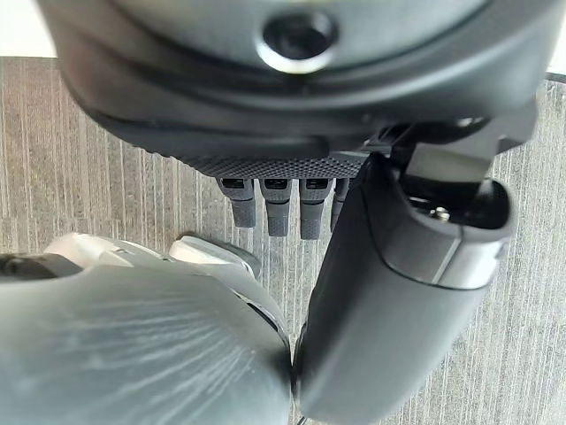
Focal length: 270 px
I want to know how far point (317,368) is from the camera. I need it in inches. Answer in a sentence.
The distance between the lens and point (317,368) is 4 in.
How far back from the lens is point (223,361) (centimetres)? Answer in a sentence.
The distance from the camera to point (223,361) is 10 cm.
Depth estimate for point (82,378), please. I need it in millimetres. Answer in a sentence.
The distance from the camera to point (82,378) is 64 mm.
